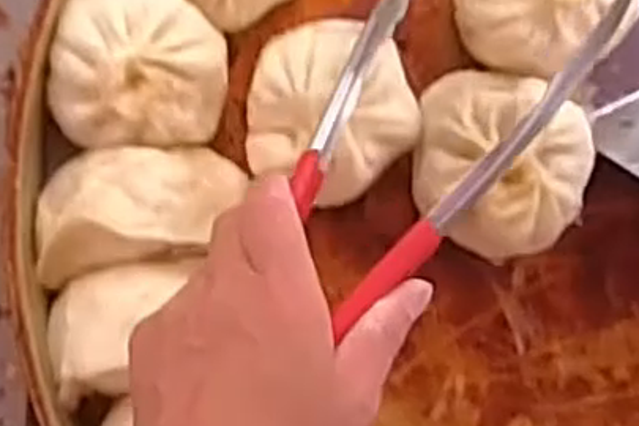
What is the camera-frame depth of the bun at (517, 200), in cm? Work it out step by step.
Edges: (498, 74), (498, 265)
Physical size across the line of sight ≈ 8.7 cm
Apparent size = 265 - 74 = 191 px
Focal length ≈ 1050 px
Depth = focal length * physical size / apparent size = 1050 * 8.7 / 191 = 47.8 cm
